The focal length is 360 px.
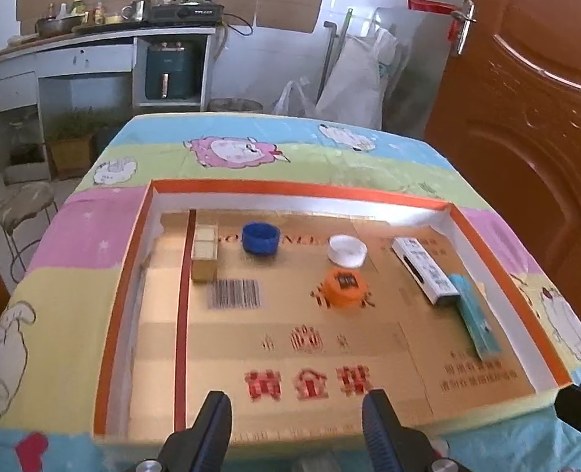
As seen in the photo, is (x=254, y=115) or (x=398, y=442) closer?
(x=398, y=442)

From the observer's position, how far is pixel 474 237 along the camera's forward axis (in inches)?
12.48

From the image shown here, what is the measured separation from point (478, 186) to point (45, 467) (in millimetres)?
963

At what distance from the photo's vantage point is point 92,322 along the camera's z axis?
8.01 inches

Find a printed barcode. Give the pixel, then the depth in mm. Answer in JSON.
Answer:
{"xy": [234, 294], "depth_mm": 238}

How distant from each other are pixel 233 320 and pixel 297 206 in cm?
14.5

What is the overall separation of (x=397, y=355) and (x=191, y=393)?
0.134 m

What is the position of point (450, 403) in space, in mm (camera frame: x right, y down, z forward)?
(103, 103, 194)

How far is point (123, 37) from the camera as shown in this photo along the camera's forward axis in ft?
4.180

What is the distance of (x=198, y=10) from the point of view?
1264mm

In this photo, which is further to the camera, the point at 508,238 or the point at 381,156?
the point at 381,156

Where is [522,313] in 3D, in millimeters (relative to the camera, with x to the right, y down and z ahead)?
(191, 54, 244)

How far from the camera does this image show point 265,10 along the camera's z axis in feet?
5.630

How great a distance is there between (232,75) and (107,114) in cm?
70.5

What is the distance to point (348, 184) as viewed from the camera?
0.416m

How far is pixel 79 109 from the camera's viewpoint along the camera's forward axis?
1.641m

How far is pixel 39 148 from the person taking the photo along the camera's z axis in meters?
1.526

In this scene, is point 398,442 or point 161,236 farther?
point 161,236
